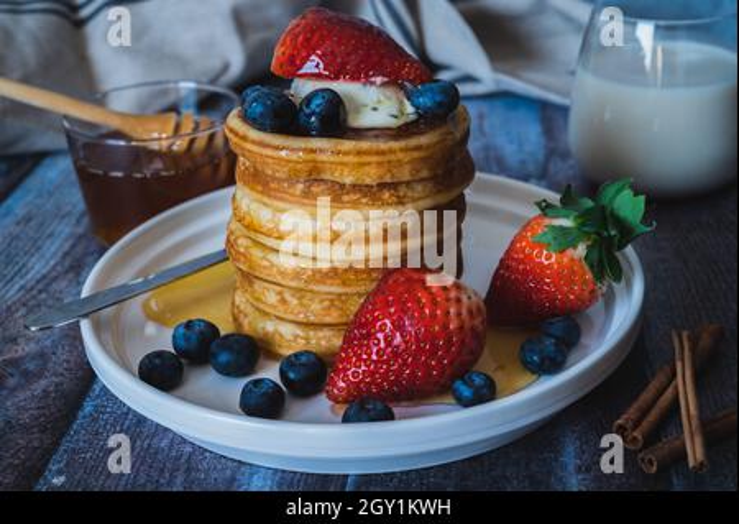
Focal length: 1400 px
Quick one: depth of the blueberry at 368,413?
46.6 cm.
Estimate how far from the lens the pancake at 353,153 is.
48.8 cm.
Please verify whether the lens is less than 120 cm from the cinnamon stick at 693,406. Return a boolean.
True
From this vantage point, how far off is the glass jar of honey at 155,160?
64.1 cm.
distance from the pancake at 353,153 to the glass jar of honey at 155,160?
17.9 cm.
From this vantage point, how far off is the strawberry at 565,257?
51.6 cm.
